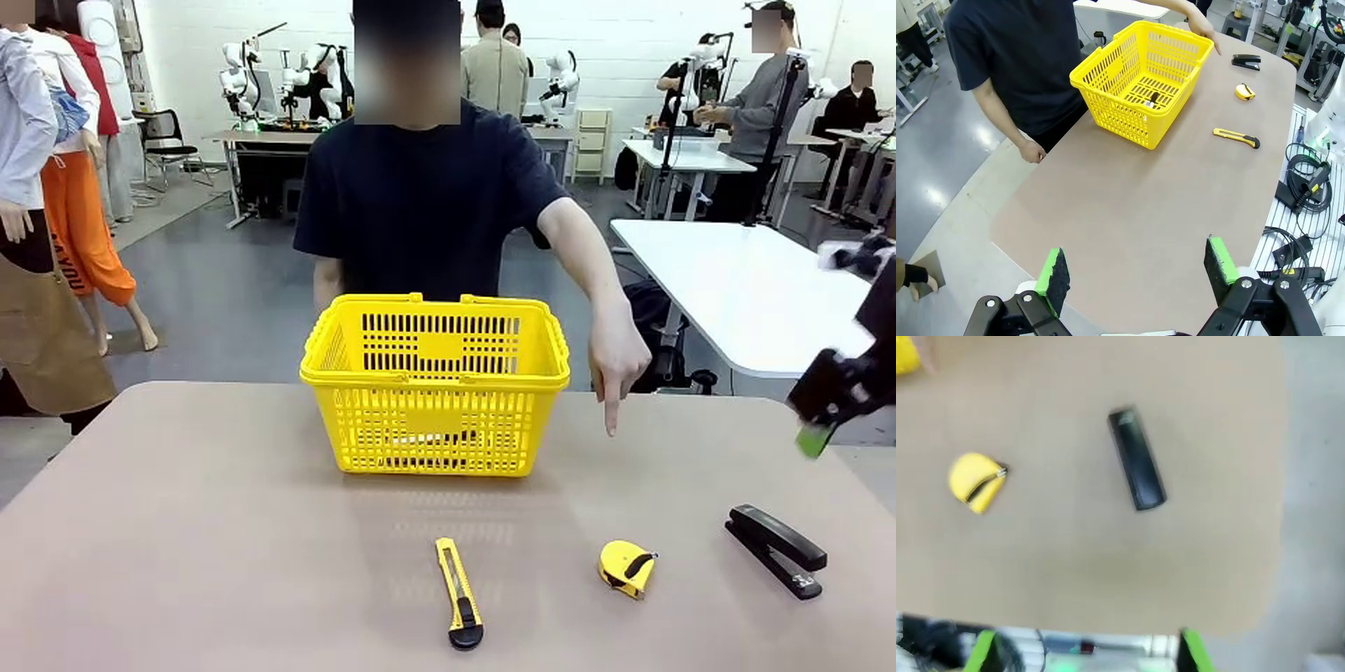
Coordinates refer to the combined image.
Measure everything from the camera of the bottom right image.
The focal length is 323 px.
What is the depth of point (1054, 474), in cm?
37.4
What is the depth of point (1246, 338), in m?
0.332
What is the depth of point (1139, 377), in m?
0.350
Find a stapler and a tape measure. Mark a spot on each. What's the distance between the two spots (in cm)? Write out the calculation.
Stapler: pixel (1137, 459), depth ≈ 32.2 cm
Tape measure: pixel (979, 481), depth ≈ 35.5 cm
Gap across the image ≈ 17.7 cm
Depth gap = 35.5 − 32.2 = 3.3 cm
Straight-line distance = √(gap across the image² + depth gap²) = √(17.7² + 3.3²) = 18.0 cm
